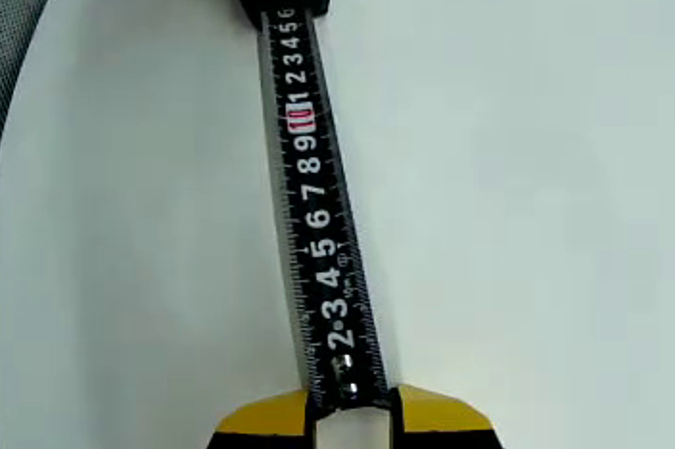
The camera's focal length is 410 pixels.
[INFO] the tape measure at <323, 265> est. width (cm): 2.3
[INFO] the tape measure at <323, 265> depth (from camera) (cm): 12.3
